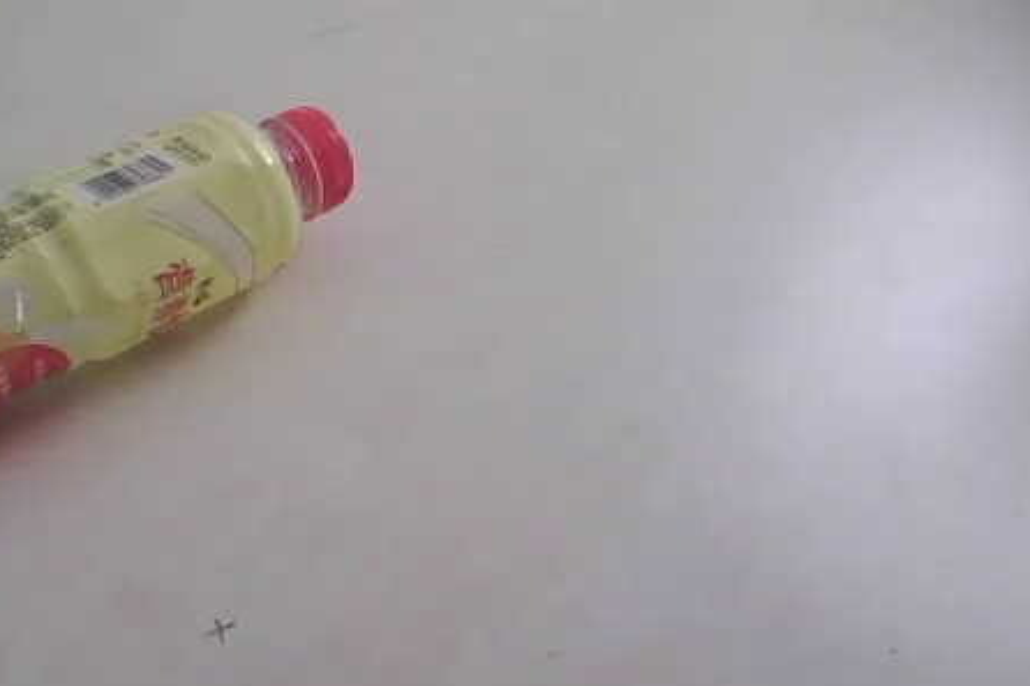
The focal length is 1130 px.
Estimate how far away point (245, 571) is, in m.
0.371
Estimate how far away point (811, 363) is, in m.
0.453
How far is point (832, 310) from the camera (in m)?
0.474
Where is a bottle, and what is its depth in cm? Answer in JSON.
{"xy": [75, 264], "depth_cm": 36.9}
